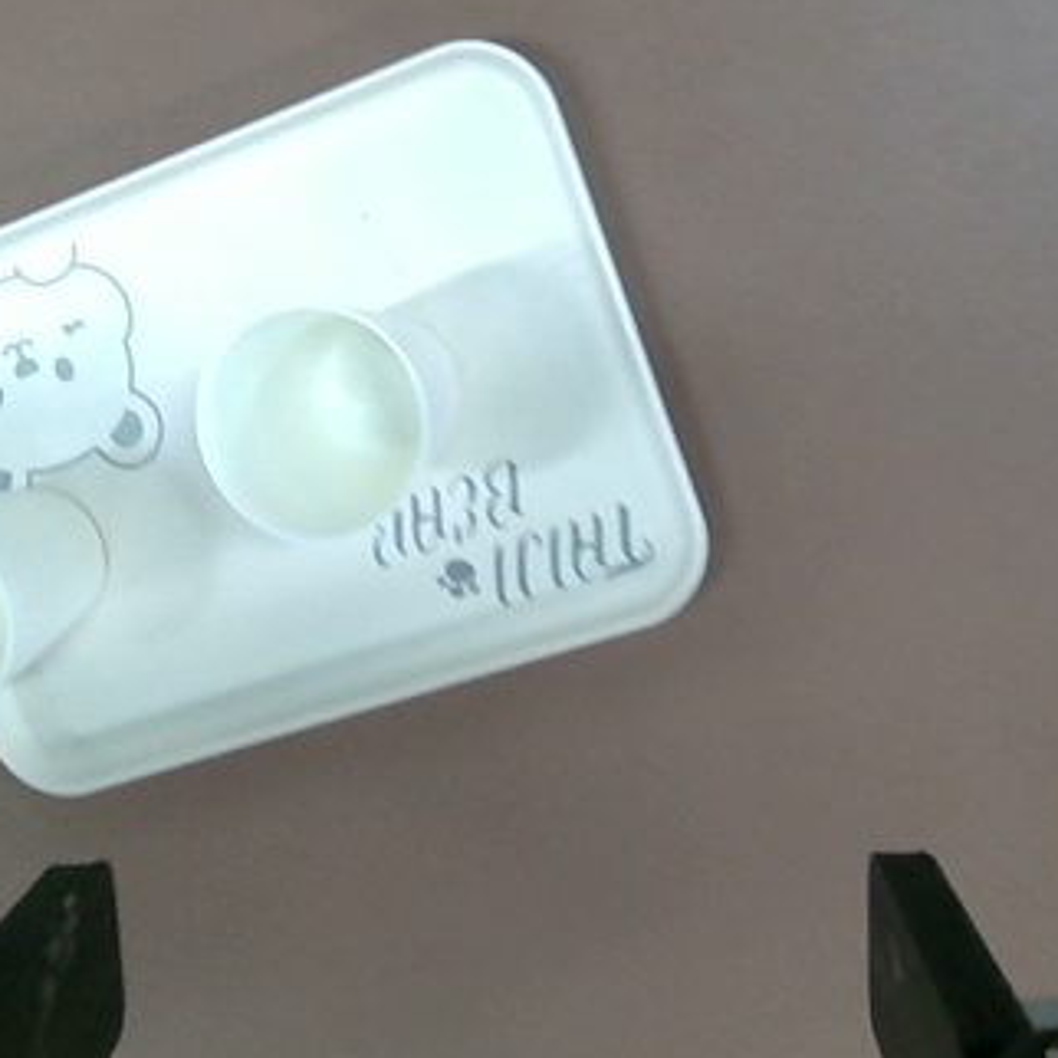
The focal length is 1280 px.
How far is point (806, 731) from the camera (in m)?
0.472
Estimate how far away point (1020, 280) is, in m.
0.438
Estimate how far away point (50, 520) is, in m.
0.476
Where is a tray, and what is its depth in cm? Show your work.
Location: (504, 179)
Opposite edges: (167, 162), (384, 705)
Apparent span = √((384 − 167)² + (705 − 162)²) = 585 px
Real span ≈ 22.3 cm
Distance from the camera = focal length × real span ÷ apparent span = 1280 × 22.3 ÷ 585 = 48.8 cm
